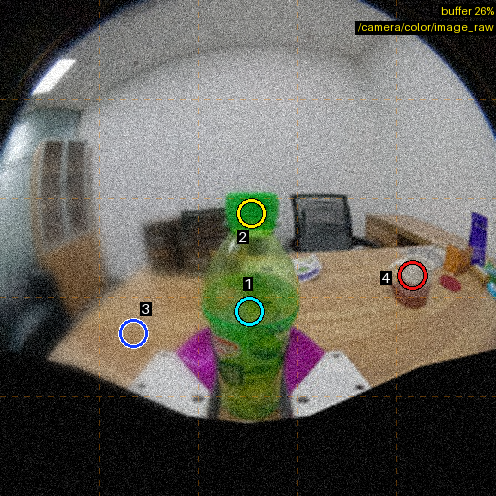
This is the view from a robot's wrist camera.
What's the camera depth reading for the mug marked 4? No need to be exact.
24 cm

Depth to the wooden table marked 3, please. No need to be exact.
26 cm

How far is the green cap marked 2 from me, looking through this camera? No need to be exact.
9 cm

